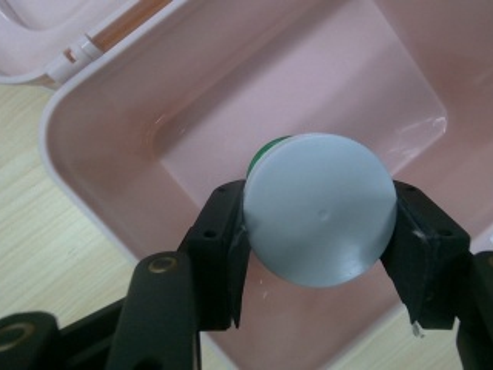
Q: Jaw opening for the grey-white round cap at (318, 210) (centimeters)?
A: 3.9 cm.
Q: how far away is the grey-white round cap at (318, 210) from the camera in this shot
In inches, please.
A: 3.3 in.
